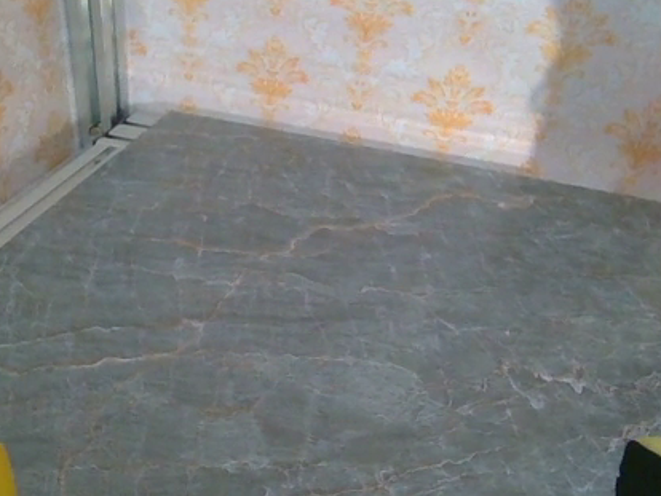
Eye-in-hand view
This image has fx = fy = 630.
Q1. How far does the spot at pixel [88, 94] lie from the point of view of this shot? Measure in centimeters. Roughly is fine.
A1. 51cm

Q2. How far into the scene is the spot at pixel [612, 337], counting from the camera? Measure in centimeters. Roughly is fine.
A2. 32cm

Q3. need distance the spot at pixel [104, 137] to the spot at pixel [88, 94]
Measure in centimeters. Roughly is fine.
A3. 4cm

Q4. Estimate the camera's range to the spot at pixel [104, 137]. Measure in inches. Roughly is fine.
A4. 19in

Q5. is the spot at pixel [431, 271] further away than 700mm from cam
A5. no

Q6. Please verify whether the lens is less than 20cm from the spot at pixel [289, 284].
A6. no

